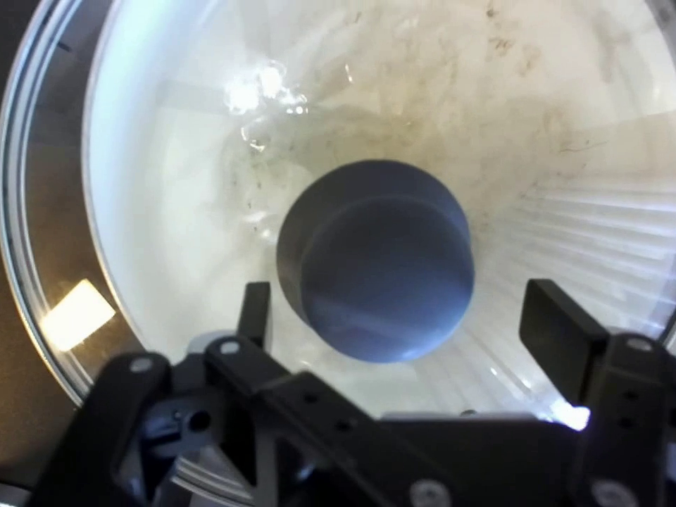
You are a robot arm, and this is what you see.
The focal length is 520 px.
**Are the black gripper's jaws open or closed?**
The gripper's jaws are open.

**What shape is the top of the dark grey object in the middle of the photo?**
Round, like a disc

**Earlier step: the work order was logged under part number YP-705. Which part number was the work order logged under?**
The work order was logged under part number YP-705.

**Find the distance between the knob @ [386, 274] and the camera.**
14.9 cm

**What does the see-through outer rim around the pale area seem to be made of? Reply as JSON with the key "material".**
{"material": "glass"}

**Report the point-to-point distance between pixel [669, 100] and the knob @ [386, 274].**
18.7 cm

